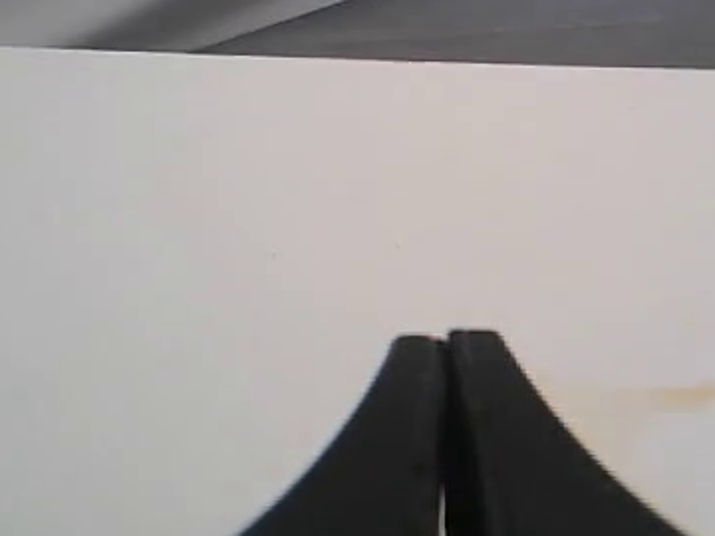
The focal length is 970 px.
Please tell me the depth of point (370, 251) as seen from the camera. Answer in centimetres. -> About 48.9 centimetres from the camera.
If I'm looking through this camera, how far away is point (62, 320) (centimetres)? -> The camera is 45.6 centimetres from point (62, 320).
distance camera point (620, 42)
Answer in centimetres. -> About 114.5 centimetres from the camera.
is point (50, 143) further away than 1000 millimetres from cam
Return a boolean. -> False
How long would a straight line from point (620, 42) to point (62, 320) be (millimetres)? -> Somewhere around 874 millimetres.
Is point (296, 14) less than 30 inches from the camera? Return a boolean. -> False
